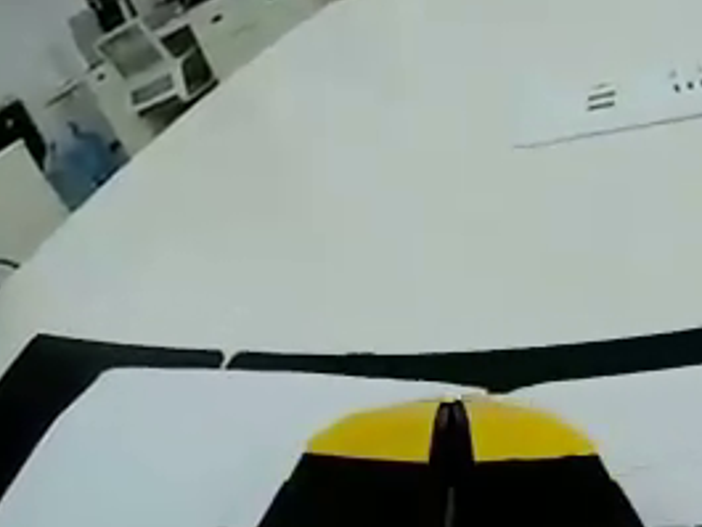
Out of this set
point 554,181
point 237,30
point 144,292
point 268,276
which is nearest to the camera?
point 554,181

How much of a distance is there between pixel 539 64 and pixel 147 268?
0.834 feet

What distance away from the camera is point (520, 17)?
379 millimetres

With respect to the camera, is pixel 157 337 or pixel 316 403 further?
pixel 157 337

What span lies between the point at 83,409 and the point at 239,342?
8.2 cm

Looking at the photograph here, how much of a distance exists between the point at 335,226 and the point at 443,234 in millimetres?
61

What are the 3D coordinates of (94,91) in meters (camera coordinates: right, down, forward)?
(-1.641, -0.988, 3.132)

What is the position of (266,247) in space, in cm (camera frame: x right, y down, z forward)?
(-4.0, -0.7, 26.4)

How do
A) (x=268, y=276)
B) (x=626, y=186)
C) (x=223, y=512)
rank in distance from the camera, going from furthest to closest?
(x=268, y=276)
(x=626, y=186)
(x=223, y=512)

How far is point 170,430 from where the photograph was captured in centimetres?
18.1

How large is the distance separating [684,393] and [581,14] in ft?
1.018

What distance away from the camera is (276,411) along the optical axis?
166 mm

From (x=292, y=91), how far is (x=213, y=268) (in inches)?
10.11

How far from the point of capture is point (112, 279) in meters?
0.322

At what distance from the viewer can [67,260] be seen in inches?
15.55

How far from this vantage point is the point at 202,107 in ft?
2.018

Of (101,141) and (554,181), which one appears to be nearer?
(554,181)

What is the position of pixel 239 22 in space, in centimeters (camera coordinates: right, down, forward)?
(-53.9, -107.4, 236.6)

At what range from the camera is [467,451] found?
9.2cm

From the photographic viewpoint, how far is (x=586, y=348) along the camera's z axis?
0.134 m

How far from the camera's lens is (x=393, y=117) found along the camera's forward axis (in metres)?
0.323

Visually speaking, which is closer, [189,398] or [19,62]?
[189,398]

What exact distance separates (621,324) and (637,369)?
0.018 metres
